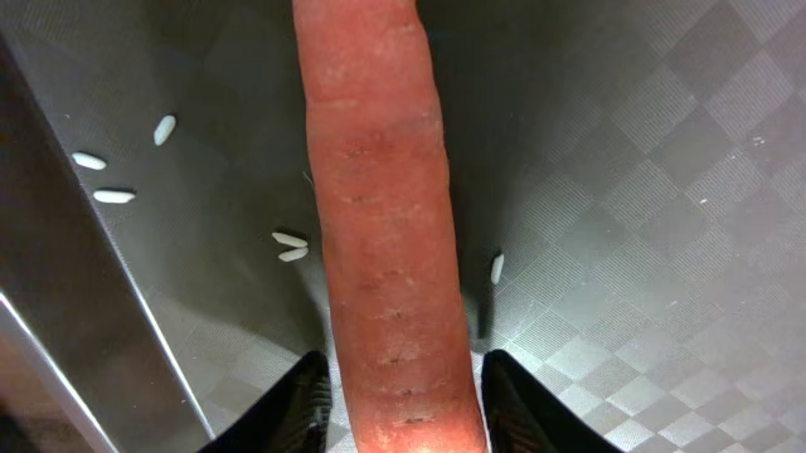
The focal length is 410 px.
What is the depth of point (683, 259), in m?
0.091
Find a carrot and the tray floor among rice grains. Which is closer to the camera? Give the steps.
Carrot: pixel (379, 203), depth ≈ 6.2 cm
Tray floor among rice grains: pixel (291, 246), depth ≈ 8.4 cm
Compare the depths: 6.2 < 8.4
Closer to the camera: carrot
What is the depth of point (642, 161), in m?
0.079
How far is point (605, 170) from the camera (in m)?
0.080
